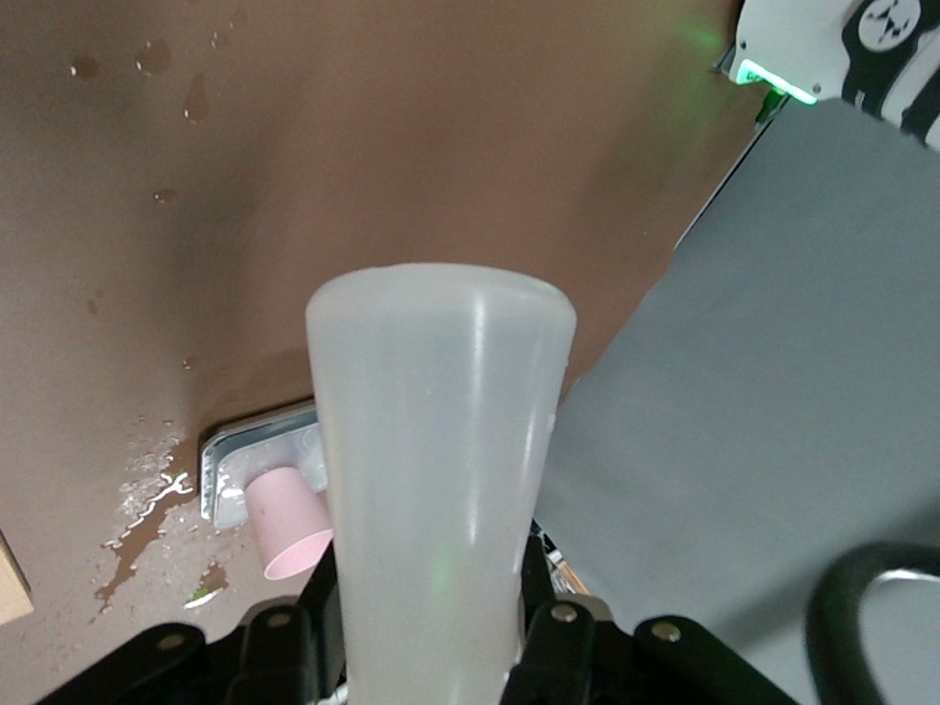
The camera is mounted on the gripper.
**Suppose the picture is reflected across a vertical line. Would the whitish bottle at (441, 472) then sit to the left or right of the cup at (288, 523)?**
Left

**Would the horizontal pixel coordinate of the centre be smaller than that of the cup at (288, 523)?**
No

